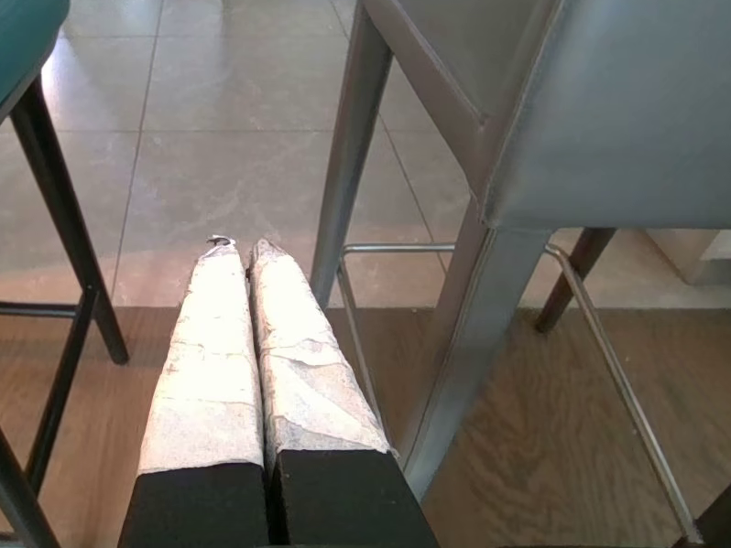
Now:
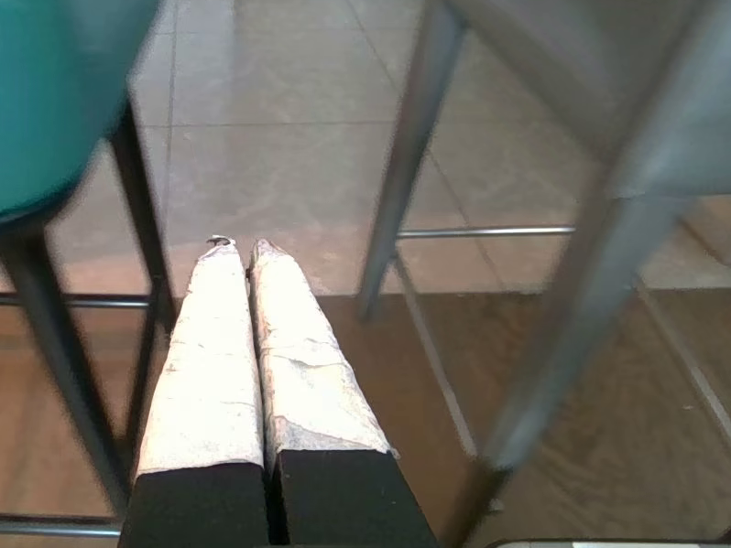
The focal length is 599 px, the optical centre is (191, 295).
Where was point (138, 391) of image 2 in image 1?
[54, 400]
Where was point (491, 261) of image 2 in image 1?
hidden
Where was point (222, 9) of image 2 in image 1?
[207, 13]
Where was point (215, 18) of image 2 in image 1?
[199, 22]
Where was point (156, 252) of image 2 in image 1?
[89, 261]
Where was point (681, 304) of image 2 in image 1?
[640, 325]
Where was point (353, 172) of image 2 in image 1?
[319, 182]
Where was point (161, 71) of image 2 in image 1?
[138, 75]
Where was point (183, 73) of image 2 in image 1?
[159, 78]
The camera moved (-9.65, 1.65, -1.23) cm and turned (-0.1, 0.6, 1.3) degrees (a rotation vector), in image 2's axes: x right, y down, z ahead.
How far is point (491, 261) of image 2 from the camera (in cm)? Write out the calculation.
In image 1: hidden, so can't triangulate
Estimated depth: about 109.6 cm
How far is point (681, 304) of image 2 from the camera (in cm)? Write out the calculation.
In image 1: (640, 325)
Lens distortion: too large to triangulate
Estimated depth: about 100.7 cm
